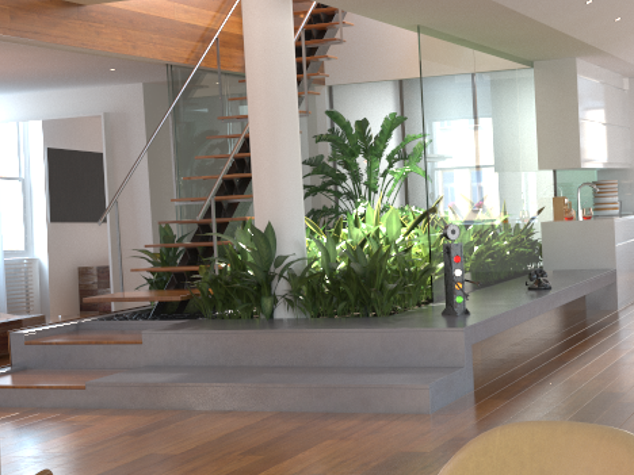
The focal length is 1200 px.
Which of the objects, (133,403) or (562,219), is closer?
(133,403)

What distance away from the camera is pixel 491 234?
9431 mm

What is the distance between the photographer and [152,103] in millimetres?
12087

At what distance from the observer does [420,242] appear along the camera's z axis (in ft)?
28.6

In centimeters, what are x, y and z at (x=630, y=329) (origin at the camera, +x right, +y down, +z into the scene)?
(240, 71, 904)

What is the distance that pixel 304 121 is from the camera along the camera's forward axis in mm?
12061

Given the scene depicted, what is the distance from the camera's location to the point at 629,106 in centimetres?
1281

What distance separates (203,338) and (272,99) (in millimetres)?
1612

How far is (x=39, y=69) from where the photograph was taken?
10507 mm

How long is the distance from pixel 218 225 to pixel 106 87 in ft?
11.5

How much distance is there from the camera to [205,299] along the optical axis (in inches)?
314

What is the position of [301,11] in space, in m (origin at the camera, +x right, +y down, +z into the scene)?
(-0.13, -2.06, 11.04)

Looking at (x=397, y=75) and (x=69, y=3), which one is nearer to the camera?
(x=69, y=3)

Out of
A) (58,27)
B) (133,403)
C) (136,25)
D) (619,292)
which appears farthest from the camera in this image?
(619,292)

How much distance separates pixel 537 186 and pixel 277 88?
377 centimetres

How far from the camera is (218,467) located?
5.18m

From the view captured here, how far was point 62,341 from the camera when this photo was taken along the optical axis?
776cm

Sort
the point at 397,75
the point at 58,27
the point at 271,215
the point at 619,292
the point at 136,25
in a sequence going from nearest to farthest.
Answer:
the point at 271,215 → the point at 58,27 → the point at 136,25 → the point at 619,292 → the point at 397,75

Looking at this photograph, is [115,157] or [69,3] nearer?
[69,3]

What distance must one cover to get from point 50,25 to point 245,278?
2.19m

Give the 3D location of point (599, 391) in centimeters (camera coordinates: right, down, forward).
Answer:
(153, 84, 640)

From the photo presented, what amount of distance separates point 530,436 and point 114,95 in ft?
34.6

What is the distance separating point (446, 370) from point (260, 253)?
1720 mm
